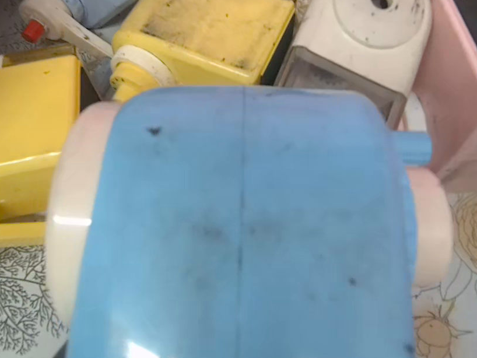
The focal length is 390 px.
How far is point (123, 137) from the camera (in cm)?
7.2
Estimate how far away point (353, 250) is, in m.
0.062
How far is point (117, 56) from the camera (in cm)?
19.5
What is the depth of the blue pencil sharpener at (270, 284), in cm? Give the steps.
True span ≈ 5.2 cm
Edge pixels: (79, 280), (410, 287)
Span in the image = √((410 - 79)² + (287 - 280)²) = 331 px
Distance = focal length × true span / span in the image = 390 × 5.2 / 331 = 6.1 cm
